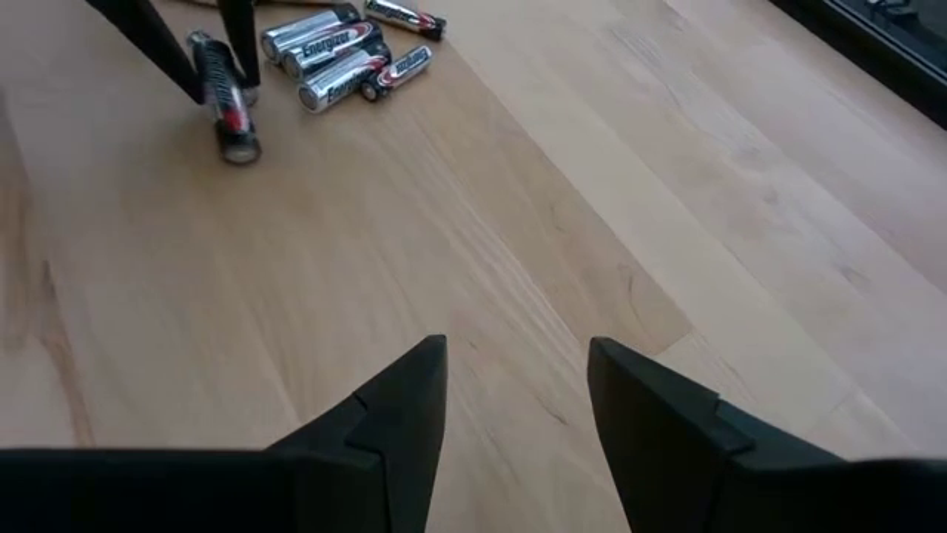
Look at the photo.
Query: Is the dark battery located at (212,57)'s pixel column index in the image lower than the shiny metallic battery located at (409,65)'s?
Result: Yes.
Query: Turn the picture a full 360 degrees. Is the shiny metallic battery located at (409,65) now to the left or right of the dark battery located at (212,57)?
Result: Right.
